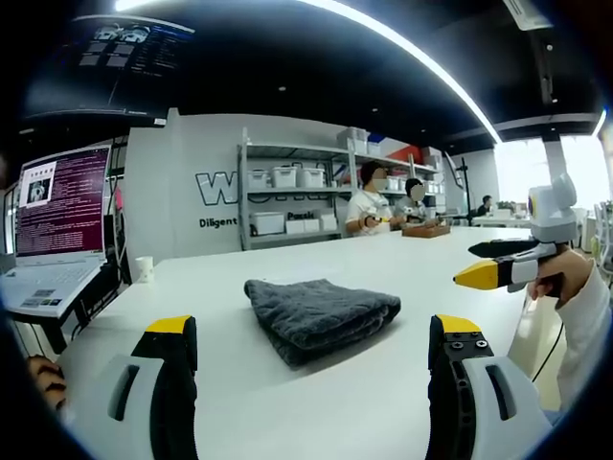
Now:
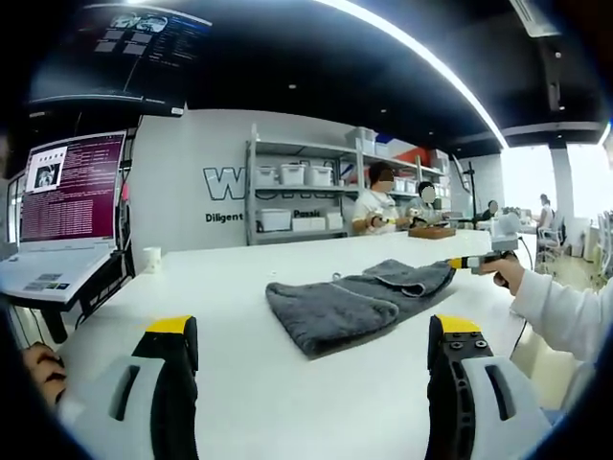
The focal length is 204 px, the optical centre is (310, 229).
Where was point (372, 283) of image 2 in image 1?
moved
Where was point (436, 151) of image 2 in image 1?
[429, 149]
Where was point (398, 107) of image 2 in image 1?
[390, 106]
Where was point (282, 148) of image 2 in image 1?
[273, 151]
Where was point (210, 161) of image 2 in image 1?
[202, 166]
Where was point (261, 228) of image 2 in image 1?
[255, 232]
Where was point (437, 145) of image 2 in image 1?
[429, 142]
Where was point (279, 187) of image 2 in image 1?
[271, 190]
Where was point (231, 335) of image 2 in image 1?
[217, 345]
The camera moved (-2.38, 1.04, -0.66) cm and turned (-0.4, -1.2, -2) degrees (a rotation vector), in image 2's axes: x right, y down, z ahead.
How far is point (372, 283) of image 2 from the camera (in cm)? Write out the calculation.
Match in image 1: it moved, so can't triangulate
Depth ≈ 47.0 cm
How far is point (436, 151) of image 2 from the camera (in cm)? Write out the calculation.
Match in image 1: (429, 149)
Lens distortion: too large to triangulate
Depth ≈ 418.2 cm
